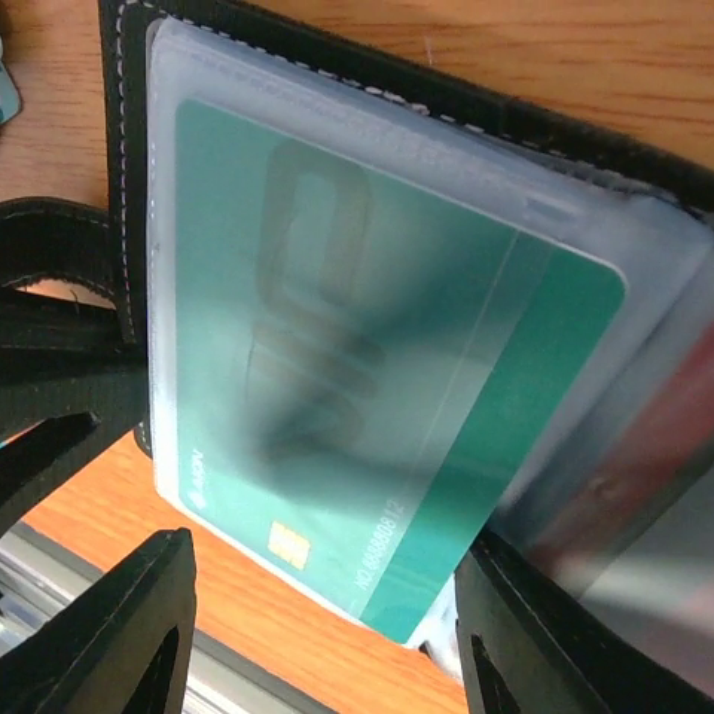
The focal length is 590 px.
> How far is the teal credit card at [381, 341] displaced sideways from the gripper fingers? Measure in inches.
right by 0.3
> vertical offset of the teal credit card at [381, 341] from the tool axis in the end effector's frame? Measure in inches.
up by 1.6
> Checking: how far is the teal credit card at [381, 341] from my camera right now? Measure in inches. Number only.
2.9
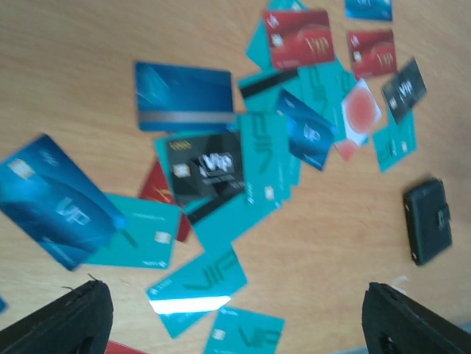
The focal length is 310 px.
> How far is the red card at [299, 40] displaced sideways from the gripper fingers? Measure in inches.
right by 2.4
> vertical offset of the teal card at [245, 337] from the tool axis in the end effector's frame? Measure in inches.
down by 7.5
> Checking: how far is the teal card at [245, 337] from my camera right now? Measure in inches. Number only.
11.9
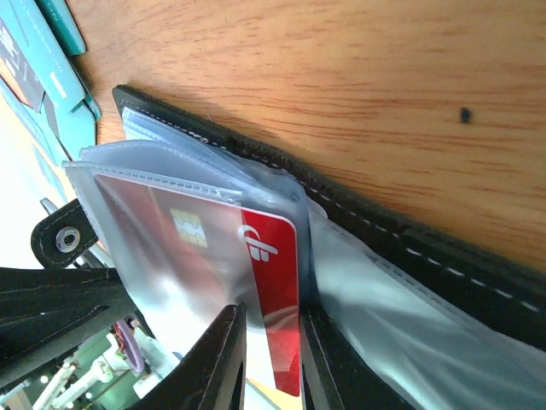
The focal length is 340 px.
> How far is the red credit card at [213, 243] displaced sideways from the gripper fingers? Measure in inches.
left by 0.6
> vertical offset of the red credit card at [213, 243] from the tool axis in the end effector's frame? Measure in inches.
up by 1.1
> Checking: how far is the red credit card at [213, 243] from my camera right now? Measure in inches. Number only.
3.1
